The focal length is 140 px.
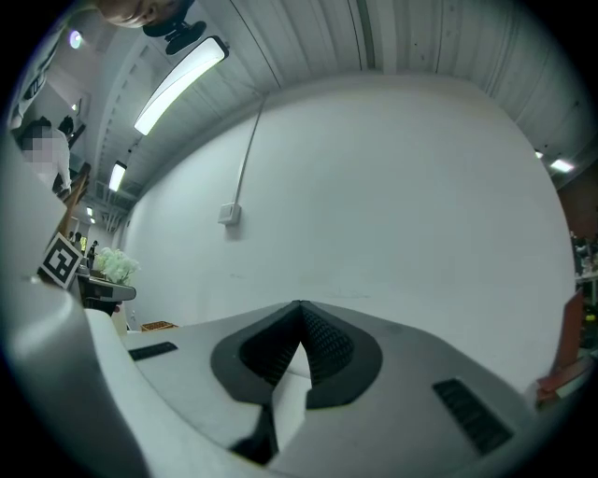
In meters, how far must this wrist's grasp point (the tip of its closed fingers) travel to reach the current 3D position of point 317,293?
0.34

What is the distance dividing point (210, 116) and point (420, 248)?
84.46 inches

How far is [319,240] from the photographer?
0.46 m

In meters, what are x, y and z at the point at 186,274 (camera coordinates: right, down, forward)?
(-0.636, 0.216, 0.655)

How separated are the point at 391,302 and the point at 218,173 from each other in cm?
108.7

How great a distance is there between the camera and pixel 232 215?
1.870 feet

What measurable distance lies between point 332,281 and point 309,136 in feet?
2.16

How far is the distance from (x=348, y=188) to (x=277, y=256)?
35.3 cm

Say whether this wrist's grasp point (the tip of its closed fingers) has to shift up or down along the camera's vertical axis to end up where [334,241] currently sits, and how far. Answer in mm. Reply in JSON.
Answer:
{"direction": "up", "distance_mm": 35}

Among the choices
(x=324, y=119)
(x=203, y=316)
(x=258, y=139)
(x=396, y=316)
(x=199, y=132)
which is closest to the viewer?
(x=396, y=316)

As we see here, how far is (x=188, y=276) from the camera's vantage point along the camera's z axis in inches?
25.29

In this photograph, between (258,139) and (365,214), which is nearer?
(365,214)

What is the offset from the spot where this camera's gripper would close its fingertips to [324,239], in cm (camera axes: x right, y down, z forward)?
(8.8, -4.1, 34.7)

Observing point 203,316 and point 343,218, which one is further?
point 203,316

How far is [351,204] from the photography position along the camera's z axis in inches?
17.87

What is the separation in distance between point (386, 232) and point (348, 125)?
0.55 metres

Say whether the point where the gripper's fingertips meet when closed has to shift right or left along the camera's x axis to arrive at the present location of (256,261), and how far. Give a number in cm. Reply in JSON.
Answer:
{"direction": "left", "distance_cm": 15.7}

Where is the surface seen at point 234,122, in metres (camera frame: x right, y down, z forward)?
(-0.586, -1.009, 0.995)

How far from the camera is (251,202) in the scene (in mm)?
609

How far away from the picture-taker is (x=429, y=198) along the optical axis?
0.37 metres

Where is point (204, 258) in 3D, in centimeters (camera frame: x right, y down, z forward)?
(-48.0, 11.3, 62.7)

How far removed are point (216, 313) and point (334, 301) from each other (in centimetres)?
50.1

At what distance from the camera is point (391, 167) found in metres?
0.44

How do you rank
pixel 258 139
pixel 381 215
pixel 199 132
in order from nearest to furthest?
pixel 381 215 < pixel 258 139 < pixel 199 132

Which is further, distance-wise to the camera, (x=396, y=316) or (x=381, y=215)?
(x=381, y=215)

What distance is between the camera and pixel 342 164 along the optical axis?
50.8 cm

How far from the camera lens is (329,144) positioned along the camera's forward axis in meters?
0.56
